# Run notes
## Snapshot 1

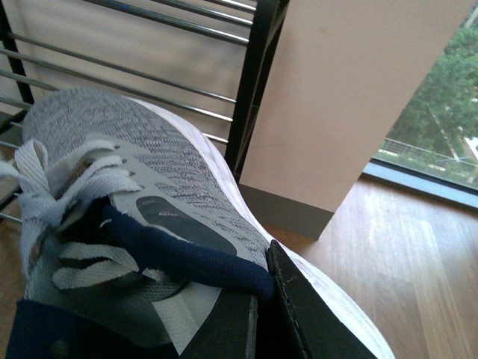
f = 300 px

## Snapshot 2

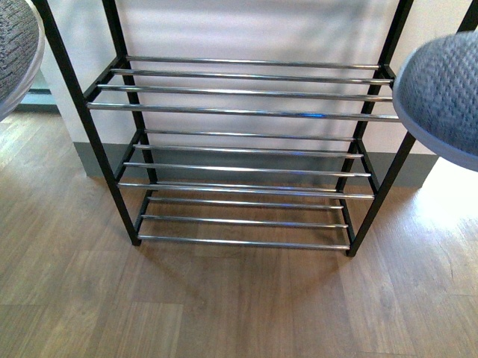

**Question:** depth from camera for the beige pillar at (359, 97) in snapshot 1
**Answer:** Estimated at 48.9 cm.

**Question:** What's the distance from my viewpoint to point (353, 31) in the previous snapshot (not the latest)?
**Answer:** Somewhere near 42.9 cm.

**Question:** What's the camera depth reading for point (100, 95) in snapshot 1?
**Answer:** Point (100, 95) in snapshot 1 sits about 16.6 cm away.

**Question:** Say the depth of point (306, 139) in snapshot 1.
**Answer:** Roughly 56.0 cm.

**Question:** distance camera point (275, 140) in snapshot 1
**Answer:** The depth is 57.4 cm.

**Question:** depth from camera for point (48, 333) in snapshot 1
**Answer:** I'd say 9.6 cm.

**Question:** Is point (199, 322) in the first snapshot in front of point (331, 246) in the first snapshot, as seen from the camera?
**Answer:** yes

